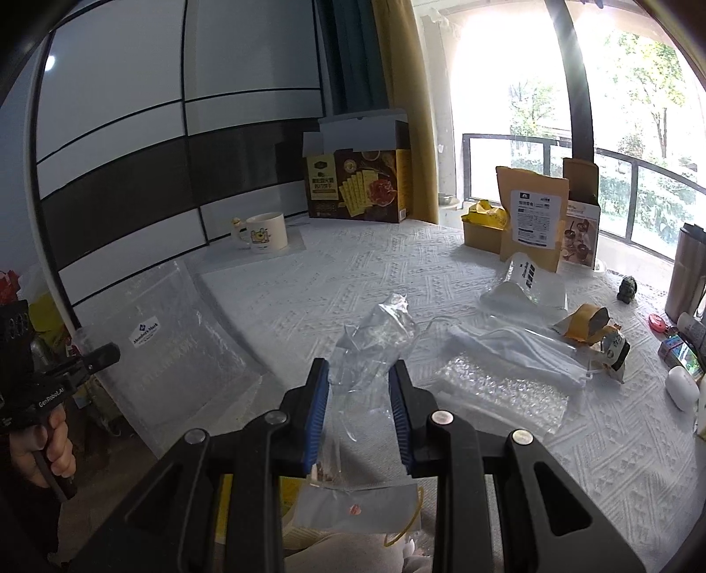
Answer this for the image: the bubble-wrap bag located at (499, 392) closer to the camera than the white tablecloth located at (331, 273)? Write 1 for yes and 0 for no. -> 1
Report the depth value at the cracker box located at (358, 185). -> About 75.2 centimeters.
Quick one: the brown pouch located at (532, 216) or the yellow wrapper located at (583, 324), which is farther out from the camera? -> The brown pouch.
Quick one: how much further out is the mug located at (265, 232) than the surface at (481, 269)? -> About 14.9 centimeters.
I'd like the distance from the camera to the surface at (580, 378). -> About 18.5 centimeters.
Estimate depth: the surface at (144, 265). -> About 65.4 centimeters.
